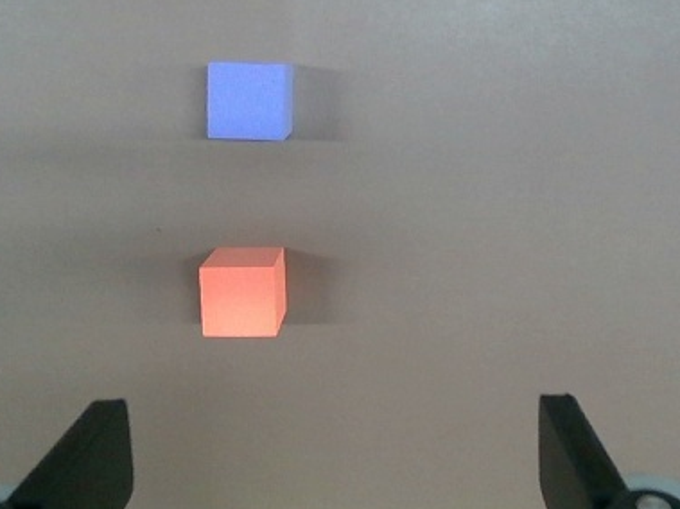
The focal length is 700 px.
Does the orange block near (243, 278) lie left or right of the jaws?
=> The orange block near (243, 278)? left.
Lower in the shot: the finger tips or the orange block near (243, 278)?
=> In the shot, the finger tips appear lower than the orange block near (243, 278).
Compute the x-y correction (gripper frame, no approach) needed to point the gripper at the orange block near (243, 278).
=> The gripper should go 9.9 centimeters to the left and 8.7 centimeters down.
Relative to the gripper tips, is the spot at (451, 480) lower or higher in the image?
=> In the image, the spot at (451, 480) appears lower than the gripper tips.
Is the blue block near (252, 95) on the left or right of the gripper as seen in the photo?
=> Confirmed: left.
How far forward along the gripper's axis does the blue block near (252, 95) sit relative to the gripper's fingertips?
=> About 39.0 centimeters.
